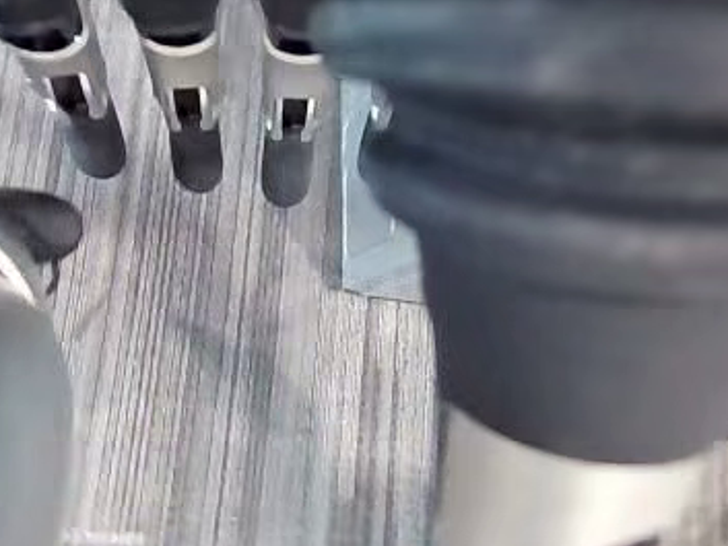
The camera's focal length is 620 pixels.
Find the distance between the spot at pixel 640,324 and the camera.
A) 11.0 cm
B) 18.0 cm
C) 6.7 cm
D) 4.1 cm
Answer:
C) 6.7 cm
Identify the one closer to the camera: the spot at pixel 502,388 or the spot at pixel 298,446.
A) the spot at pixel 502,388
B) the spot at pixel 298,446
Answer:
A) the spot at pixel 502,388
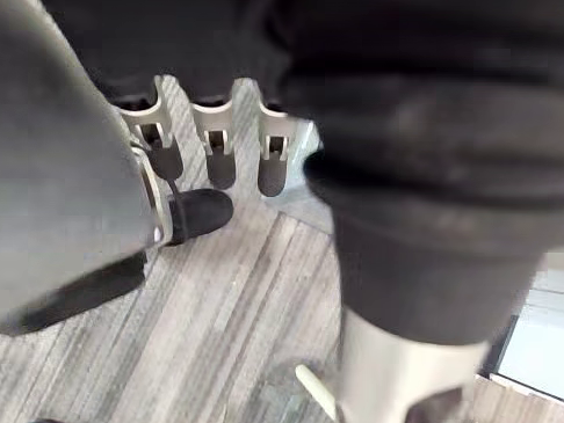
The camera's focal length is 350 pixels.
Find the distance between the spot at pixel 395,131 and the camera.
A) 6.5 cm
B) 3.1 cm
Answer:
A) 6.5 cm
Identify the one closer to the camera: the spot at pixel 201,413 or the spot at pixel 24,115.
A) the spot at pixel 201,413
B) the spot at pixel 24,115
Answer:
B) the spot at pixel 24,115
